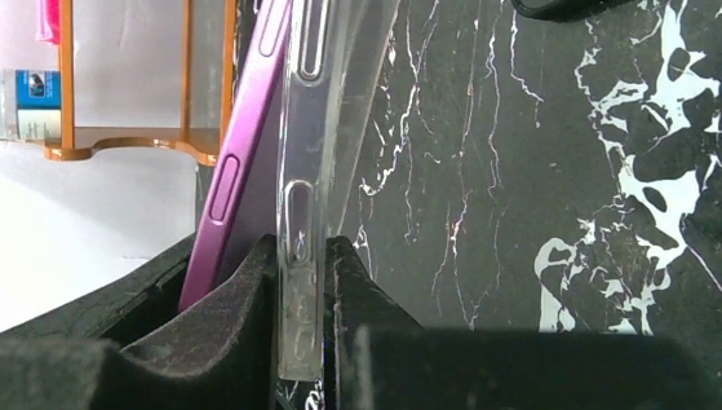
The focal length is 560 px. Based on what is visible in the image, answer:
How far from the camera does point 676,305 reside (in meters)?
0.182

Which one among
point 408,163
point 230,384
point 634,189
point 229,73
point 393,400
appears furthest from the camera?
point 229,73

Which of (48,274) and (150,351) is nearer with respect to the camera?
(150,351)

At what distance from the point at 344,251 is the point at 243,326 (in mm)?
48

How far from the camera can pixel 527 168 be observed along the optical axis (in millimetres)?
232

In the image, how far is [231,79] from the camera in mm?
508

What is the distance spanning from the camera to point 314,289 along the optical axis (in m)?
0.124

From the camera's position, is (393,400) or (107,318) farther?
(107,318)

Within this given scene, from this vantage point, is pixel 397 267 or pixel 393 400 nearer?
pixel 393 400

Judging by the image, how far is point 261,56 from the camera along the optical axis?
107 mm

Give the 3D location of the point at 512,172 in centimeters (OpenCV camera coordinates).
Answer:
(6.3, -1.4, 23.9)

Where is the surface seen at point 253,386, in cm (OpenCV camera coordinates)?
(-1.7, 2.8, 8.7)

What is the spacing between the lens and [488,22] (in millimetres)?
246

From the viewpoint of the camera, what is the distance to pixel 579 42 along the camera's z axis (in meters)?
0.206

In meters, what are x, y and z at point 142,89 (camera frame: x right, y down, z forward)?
(-0.273, -0.144, 0.681)

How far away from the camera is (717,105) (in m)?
0.167

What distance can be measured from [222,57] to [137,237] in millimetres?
299

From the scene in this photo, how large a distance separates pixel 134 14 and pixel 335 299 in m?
0.668

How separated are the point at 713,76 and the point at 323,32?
12.9cm

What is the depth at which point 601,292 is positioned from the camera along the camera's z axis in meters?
0.205

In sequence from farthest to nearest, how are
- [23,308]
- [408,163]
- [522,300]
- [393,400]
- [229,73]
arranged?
[23,308] > [229,73] > [408,163] > [522,300] > [393,400]

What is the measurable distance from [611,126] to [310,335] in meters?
0.134
